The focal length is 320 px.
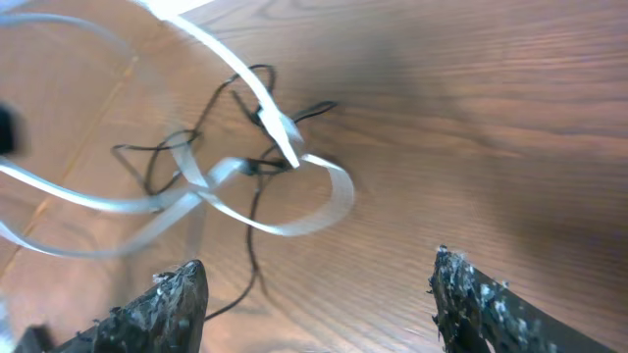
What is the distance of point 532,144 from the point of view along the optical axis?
0.227 m

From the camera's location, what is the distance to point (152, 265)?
16.66 inches

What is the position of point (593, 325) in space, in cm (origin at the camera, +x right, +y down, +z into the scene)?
(15.3, 8.1, 17.1)

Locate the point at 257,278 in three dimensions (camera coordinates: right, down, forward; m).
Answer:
(-0.053, 0.102, 0.313)

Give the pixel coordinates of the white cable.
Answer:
[285,132]

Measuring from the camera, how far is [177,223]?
433 millimetres

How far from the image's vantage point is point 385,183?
28.0 cm

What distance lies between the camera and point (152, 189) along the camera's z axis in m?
0.514

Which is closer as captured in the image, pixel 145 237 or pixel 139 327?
pixel 139 327

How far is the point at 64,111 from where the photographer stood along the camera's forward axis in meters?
0.780

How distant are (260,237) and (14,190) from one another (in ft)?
2.546

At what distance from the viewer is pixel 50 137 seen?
30.29 inches

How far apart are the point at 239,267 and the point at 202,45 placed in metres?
0.514

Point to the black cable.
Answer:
[250, 256]

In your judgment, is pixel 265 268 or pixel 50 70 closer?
pixel 265 268

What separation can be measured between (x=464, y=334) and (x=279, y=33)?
1.650 feet

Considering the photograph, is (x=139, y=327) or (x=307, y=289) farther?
(x=307, y=289)

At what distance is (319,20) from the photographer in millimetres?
453

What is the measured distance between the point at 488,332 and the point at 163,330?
77mm
